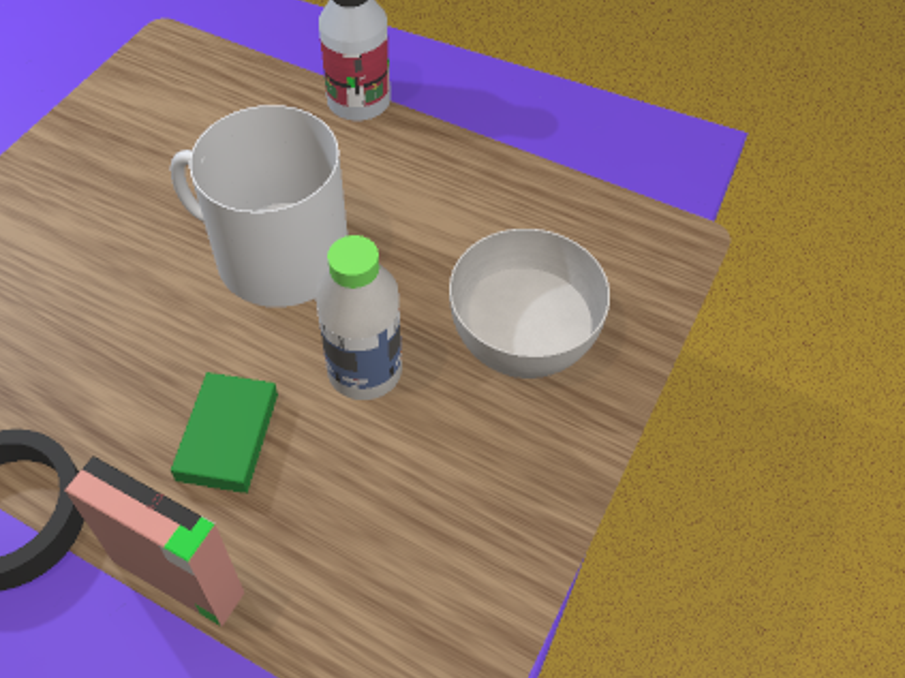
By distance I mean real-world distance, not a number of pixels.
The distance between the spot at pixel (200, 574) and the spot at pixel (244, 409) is 14.6 centimetres.
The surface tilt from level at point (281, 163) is 90°.
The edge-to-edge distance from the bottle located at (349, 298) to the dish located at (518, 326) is 3.8 centimetres.
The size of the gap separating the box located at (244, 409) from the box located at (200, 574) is 3.8 centimetres.
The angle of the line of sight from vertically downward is 34°.
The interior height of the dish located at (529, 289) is 3.6 centimetres.
